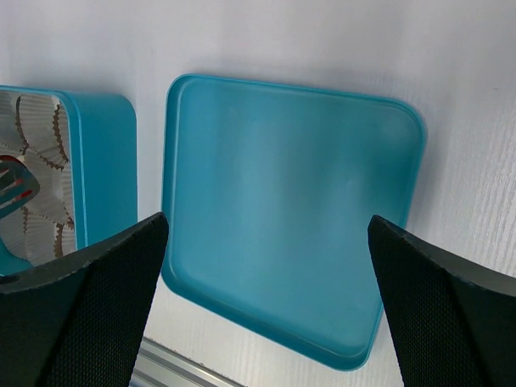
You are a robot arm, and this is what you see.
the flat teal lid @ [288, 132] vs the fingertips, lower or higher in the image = higher
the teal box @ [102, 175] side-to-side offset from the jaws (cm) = 13.4 to the left
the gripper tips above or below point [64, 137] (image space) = below
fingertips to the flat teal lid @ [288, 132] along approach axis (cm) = 8.9
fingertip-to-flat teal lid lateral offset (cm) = 1.3 to the right
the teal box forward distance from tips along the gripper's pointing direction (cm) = 9.1
